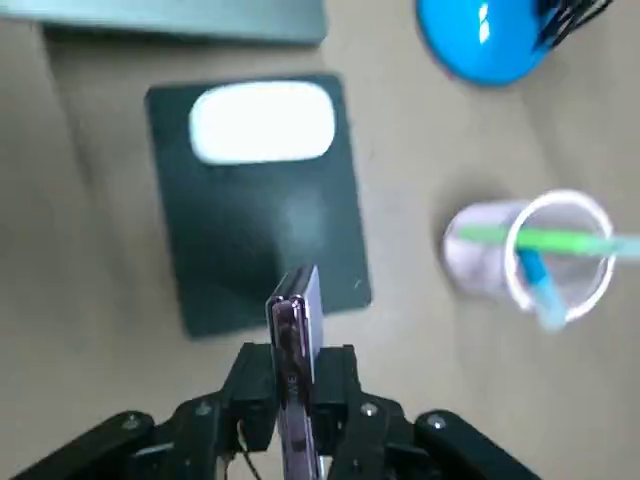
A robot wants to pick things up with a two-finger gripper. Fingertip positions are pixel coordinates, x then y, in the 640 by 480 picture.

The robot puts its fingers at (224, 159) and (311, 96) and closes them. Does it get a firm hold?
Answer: No

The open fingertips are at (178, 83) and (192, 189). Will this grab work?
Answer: No

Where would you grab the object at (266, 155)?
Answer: [[257, 78], [269, 176]]

